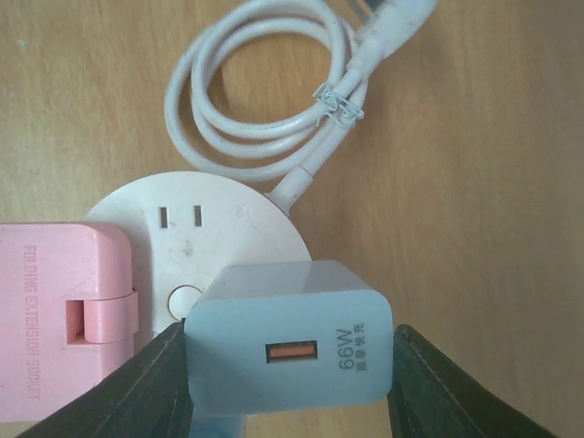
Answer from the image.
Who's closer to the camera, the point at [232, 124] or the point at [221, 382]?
The closer one is the point at [221, 382].
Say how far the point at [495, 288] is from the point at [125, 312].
I'd say 8.4 inches.
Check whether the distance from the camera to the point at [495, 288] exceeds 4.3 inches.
Yes
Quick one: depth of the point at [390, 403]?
Somewhere near 3.4 inches.
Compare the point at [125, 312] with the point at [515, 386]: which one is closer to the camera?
The point at [125, 312] is closer.
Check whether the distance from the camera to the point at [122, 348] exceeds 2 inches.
Yes
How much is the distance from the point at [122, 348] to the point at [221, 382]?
My estimate is 2.2 inches.
